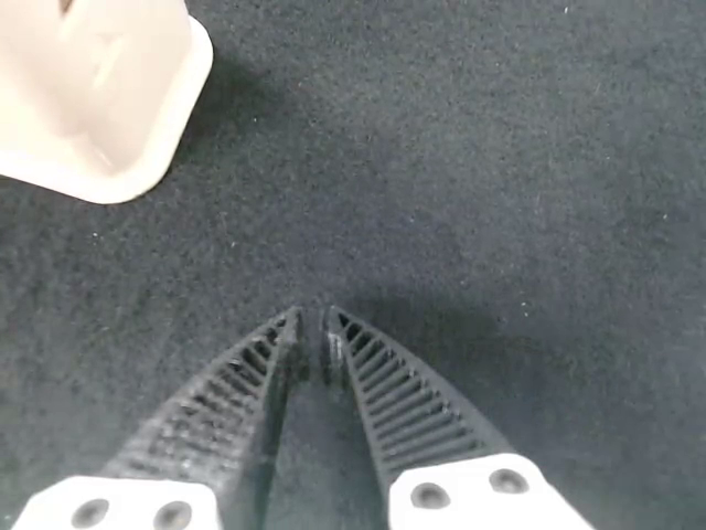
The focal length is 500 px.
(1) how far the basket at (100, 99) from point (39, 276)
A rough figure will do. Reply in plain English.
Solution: Close to 60 mm.
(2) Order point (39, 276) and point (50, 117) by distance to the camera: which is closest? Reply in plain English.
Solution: Point (50, 117), I think.
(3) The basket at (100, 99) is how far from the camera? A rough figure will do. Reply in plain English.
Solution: It's about 119 mm away.
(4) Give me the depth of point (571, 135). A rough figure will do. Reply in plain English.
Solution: Roughly 160 mm.
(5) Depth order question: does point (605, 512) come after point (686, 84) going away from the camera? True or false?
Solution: false
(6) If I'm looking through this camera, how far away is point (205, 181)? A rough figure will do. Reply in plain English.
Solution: About 155 mm.
